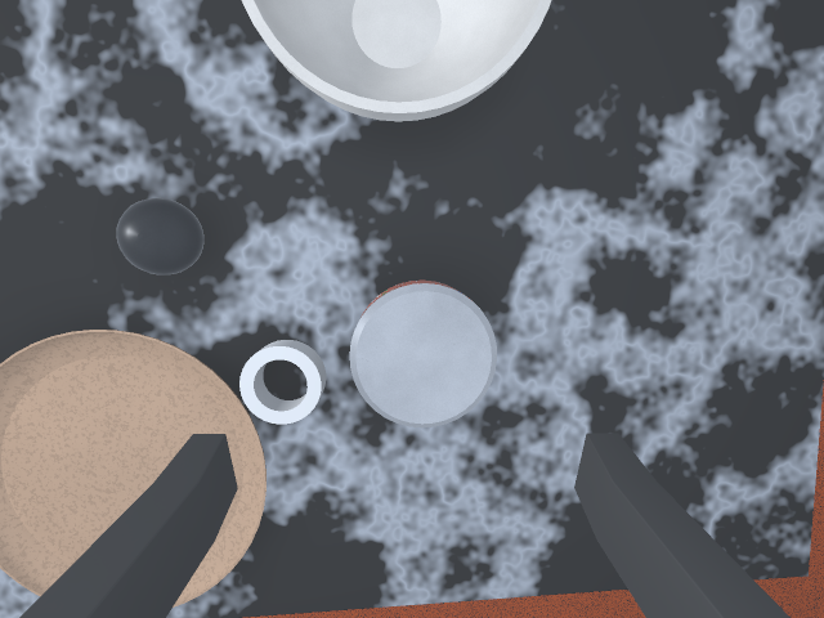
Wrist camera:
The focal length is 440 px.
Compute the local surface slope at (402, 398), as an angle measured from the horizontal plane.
About 0 deg.
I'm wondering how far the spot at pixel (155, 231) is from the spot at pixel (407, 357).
About 14.8 cm.
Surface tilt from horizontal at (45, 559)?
About 20 deg.
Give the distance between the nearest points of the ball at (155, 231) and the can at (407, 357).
About 9.9 cm.
